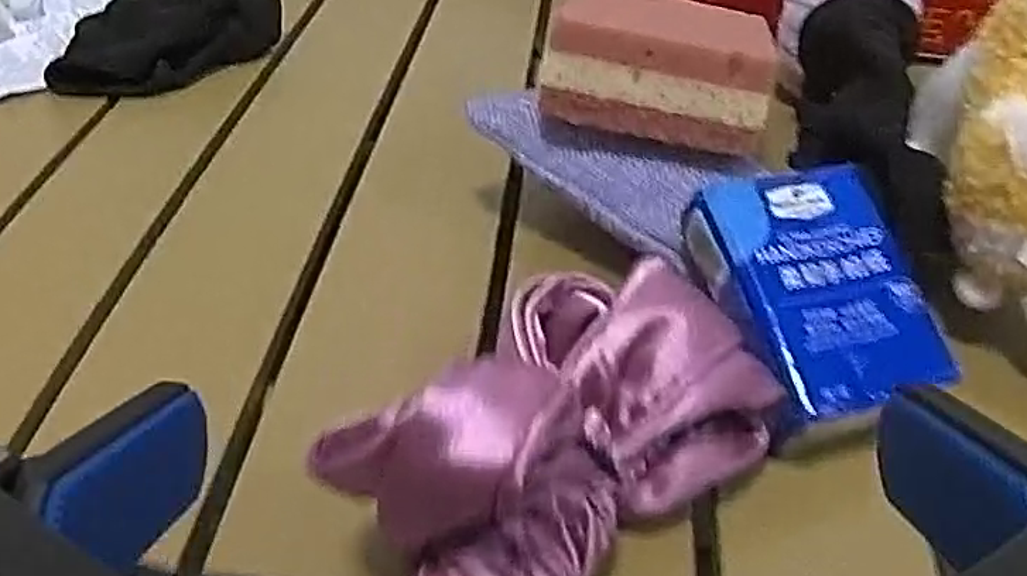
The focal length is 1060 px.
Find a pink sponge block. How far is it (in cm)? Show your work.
Location: (660, 71)
Edges: (546, 43), (772, 94)
Span in pixels = sqrt((772 - 546)^2 + (94 - 43)^2) = 232 px
Real span ≈ 7.0 cm
Depth = focal length * real span / span in pixels = 1060 * 7.0 / 232 = 32.0 cm
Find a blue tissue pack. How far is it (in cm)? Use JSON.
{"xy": [815, 297], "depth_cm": 27.1}
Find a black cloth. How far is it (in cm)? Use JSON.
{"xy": [173, 36], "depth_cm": 45.0}
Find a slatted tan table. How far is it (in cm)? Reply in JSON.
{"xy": [17, 261], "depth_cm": 32.2}
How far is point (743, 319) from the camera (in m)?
0.272
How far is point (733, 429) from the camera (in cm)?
24.7
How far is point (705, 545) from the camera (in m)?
0.239
